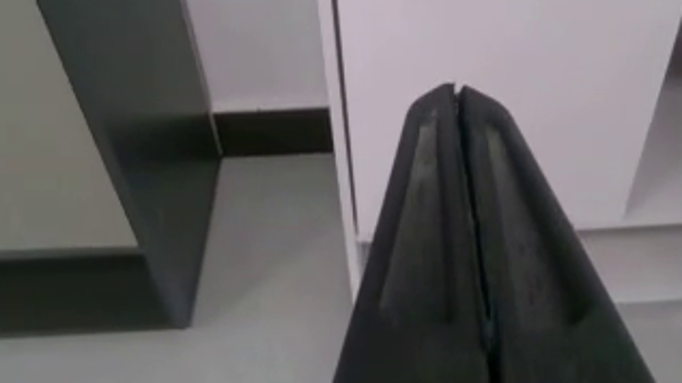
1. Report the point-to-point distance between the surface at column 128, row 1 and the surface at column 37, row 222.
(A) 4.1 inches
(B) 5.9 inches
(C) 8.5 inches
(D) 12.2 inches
C
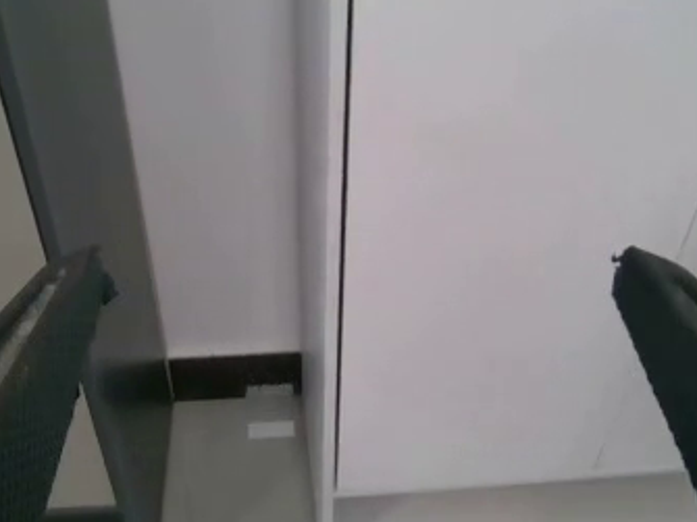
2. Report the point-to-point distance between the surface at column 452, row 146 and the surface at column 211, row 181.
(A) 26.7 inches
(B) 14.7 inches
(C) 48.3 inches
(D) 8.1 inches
B
